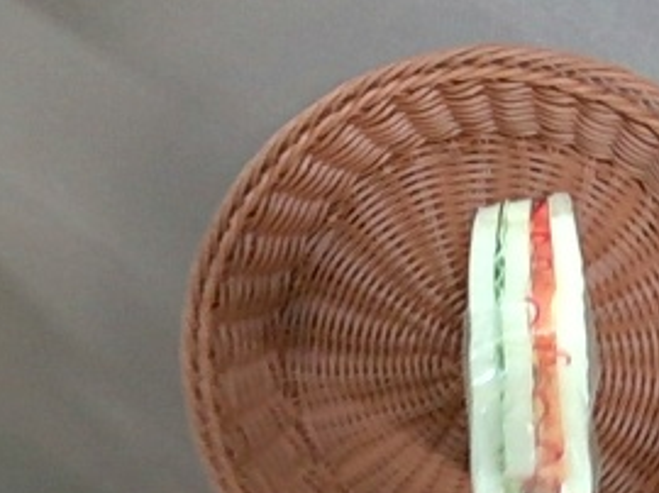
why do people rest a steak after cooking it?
resting lets the juices settle back into the meat so fewer run out when you cut it.

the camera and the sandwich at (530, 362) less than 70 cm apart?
yes

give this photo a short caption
wrapped sandwich in a wicker basket

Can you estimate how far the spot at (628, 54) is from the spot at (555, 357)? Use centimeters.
16.1 cm

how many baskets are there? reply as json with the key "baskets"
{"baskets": 1}

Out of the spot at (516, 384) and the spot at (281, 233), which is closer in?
the spot at (516, 384)

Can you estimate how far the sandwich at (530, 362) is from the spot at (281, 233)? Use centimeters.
14.4 cm

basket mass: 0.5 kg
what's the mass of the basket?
0.5 kg

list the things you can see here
there's a round brown wicker basket and a wrapped sandwich on a plain grey surface.

